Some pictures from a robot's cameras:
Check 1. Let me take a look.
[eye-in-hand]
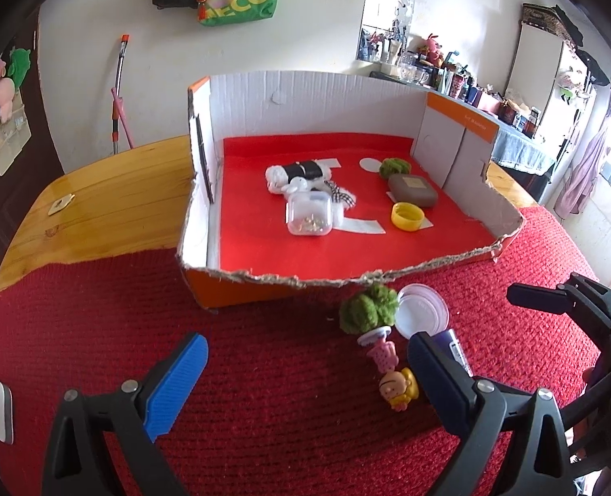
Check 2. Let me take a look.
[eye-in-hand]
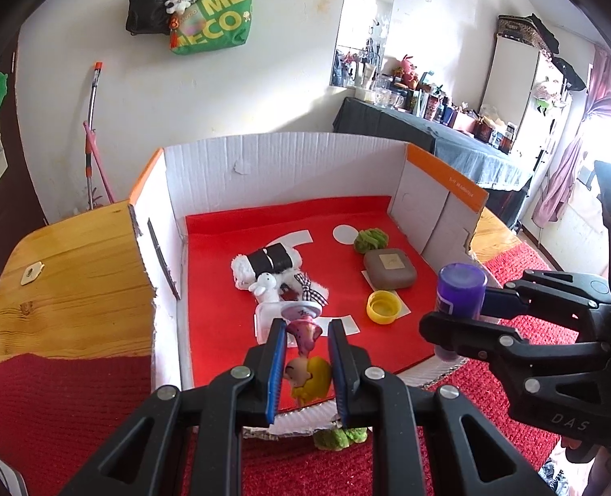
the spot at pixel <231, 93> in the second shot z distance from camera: 39 in.
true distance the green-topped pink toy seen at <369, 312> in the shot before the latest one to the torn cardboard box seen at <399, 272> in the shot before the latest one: 1 in.
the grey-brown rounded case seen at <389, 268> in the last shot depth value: 9 in.
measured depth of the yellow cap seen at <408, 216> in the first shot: 9 in.
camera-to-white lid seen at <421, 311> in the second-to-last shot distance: 6 in.
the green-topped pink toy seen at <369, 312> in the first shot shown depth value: 5 in.
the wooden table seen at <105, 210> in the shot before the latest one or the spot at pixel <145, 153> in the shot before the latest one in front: The wooden table seen at <105, 210> in the shot before the latest one.
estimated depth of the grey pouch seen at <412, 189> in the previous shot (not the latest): 9 in.
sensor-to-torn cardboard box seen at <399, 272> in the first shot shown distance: 5 in.
